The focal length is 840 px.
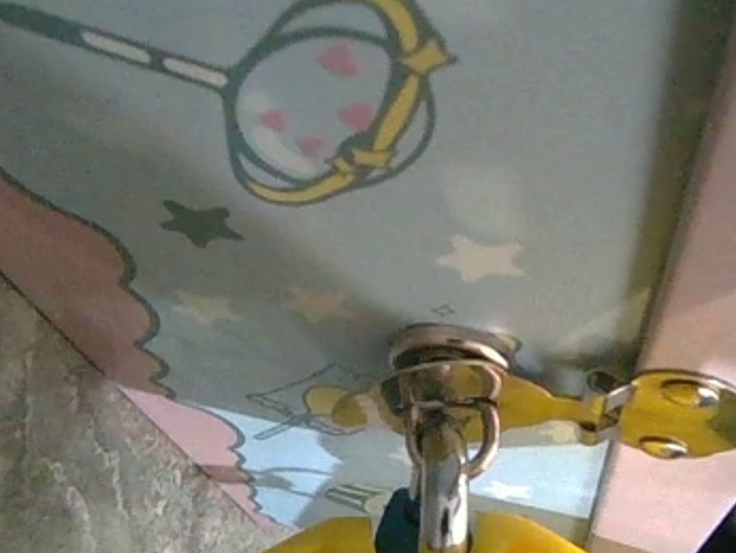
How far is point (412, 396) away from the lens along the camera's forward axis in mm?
81

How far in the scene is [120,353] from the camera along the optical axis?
0.318 ft

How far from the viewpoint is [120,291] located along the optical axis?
0.08m

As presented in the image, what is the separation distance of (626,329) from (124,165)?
0.141 ft

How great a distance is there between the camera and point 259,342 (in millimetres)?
86

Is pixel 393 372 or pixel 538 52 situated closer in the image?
pixel 538 52

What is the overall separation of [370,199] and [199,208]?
14 millimetres

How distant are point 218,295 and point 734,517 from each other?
12.7 cm

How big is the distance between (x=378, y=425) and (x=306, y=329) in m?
0.03

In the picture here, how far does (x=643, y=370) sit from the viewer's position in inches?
2.88

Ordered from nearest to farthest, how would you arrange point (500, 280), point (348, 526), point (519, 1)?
point (519, 1), point (500, 280), point (348, 526)

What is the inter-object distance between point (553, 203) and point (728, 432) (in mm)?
38

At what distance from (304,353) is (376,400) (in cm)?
1.3

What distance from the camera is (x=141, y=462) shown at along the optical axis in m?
0.12

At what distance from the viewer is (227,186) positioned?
6.2 centimetres

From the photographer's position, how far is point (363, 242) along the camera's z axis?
0.214 feet

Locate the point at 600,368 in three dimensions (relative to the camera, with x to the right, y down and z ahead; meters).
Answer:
(0.022, 0.009, 0.078)

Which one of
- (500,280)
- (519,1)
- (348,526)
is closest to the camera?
(519,1)

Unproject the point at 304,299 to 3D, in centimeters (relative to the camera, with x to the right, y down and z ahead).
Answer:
(-0.6, 0.2, 7.6)

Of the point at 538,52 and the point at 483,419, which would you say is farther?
the point at 483,419

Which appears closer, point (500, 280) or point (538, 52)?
point (538, 52)

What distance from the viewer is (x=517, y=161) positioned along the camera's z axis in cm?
5.4

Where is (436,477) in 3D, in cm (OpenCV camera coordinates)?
(0.7, 1.9, 8.0)
